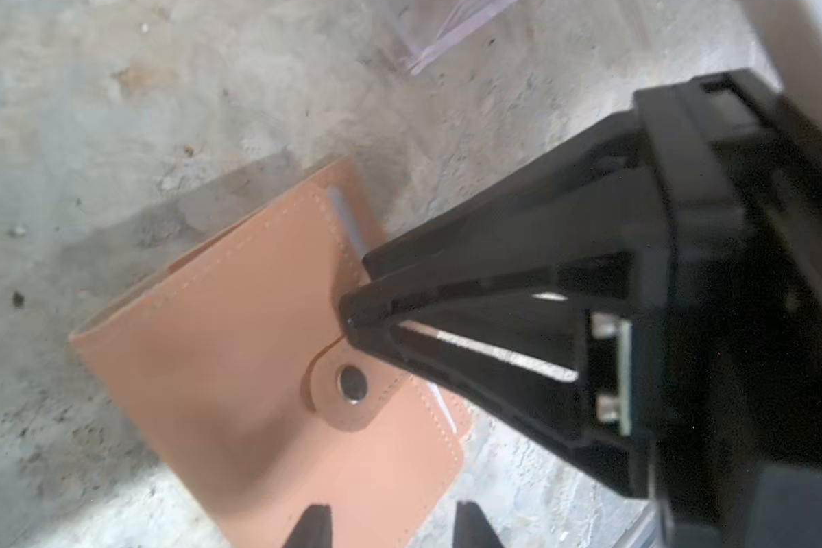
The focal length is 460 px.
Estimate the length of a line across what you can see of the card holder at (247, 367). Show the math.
Physical span ≈ 10.5 cm
Opposite edges: (202, 243), (415, 533)
Span in the image = √((415 − 202)² + (533 − 243)²) = 360 px
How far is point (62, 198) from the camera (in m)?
0.106
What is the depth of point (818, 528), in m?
0.063
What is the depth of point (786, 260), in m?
0.068
